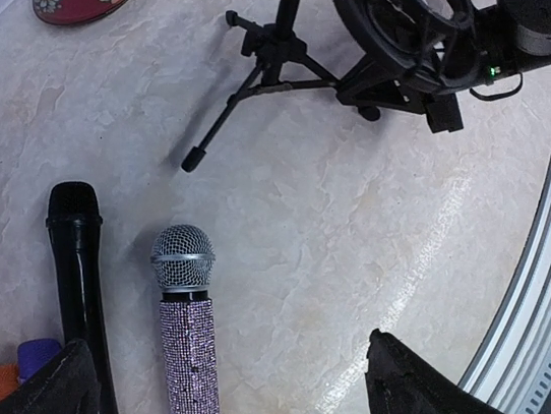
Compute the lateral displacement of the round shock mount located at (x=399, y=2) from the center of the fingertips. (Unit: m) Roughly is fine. About 0.08 m to the right, I think.
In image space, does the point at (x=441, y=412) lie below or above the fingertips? The point at (x=441, y=412) appears below the fingertips in the image.
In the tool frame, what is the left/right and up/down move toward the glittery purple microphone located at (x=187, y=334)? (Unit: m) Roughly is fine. The gripper should go 0.03 m to the left and 0.12 m down.
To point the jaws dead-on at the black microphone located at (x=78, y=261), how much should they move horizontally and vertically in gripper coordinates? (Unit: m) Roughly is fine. Aligning the claw with the black microphone located at (x=78, y=261) in gripper coordinates takes 0.12 m to the left and 0.09 m down.
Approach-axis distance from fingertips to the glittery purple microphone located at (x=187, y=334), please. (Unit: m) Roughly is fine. I'd say 0.11 m.
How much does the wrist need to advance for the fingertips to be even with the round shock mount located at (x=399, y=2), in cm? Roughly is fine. 10 cm from the fingertips.
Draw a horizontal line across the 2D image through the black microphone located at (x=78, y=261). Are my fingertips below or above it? In the 2D image, the fingertips are below the black microphone located at (x=78, y=261).
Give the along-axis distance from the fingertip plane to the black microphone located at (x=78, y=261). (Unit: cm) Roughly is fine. Looks like 15 cm.
